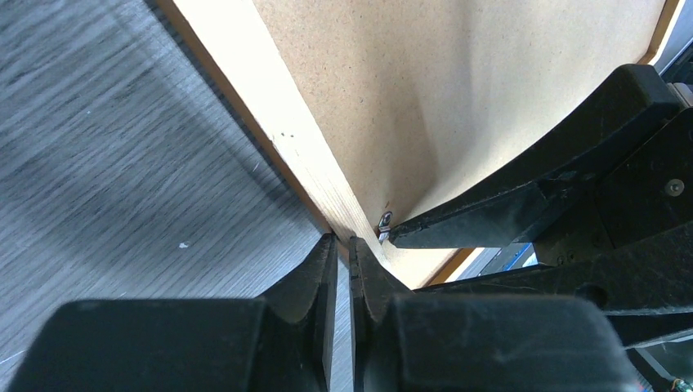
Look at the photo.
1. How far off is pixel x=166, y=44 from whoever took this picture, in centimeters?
about 8.8cm
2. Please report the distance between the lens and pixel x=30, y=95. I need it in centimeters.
about 7.7cm
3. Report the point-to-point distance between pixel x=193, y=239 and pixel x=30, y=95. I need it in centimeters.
about 6.1cm
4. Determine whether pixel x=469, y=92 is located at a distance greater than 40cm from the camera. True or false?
false
